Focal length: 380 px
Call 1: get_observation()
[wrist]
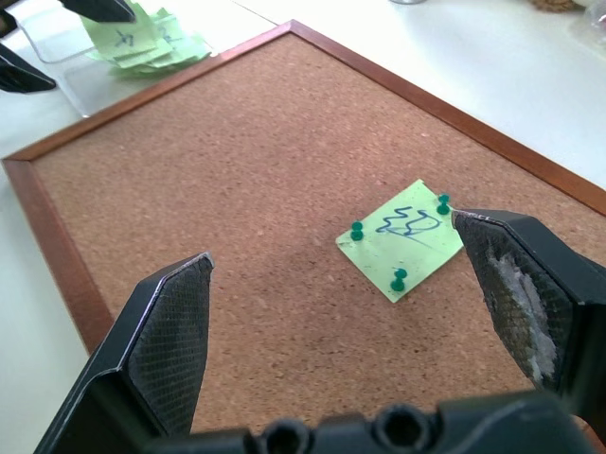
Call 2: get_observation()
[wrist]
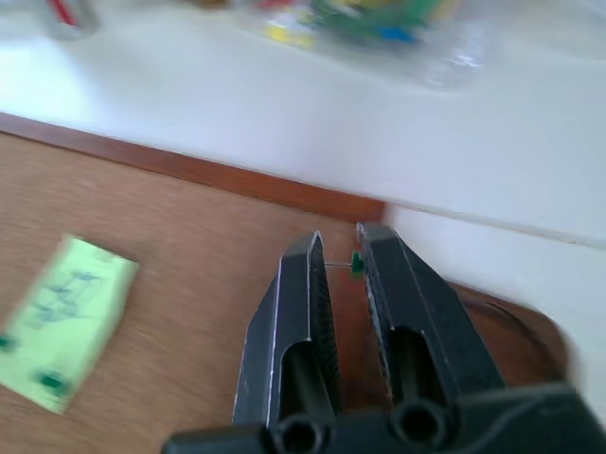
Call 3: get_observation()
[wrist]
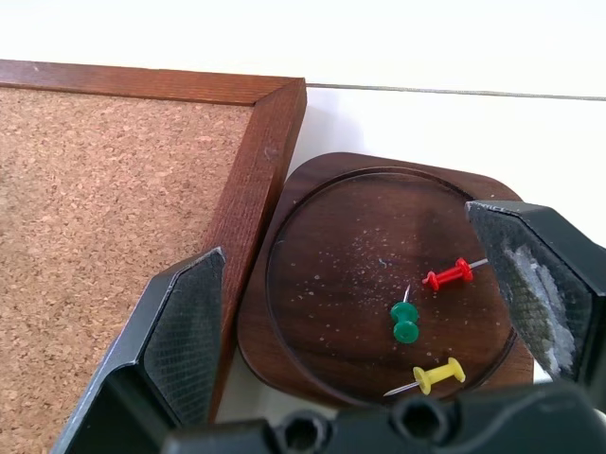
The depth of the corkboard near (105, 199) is 149 mm.
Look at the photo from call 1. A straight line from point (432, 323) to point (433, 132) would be 148 mm long.
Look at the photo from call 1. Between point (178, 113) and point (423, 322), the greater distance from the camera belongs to point (178, 113).
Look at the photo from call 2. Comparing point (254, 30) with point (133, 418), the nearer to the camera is point (133, 418).
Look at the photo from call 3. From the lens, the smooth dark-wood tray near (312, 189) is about 144 mm away.
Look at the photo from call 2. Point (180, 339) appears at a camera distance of 169 mm.
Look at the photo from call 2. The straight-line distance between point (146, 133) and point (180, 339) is 149 mm.
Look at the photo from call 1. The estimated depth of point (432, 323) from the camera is 195 mm.
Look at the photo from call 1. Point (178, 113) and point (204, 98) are 26 mm apart.
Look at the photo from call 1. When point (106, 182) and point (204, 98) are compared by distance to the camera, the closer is point (106, 182).
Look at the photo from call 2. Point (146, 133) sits 250 mm from the camera.
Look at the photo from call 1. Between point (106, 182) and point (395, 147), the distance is 208 mm.
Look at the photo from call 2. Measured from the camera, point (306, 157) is 237 mm away.
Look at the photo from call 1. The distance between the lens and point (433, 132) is 276 mm.
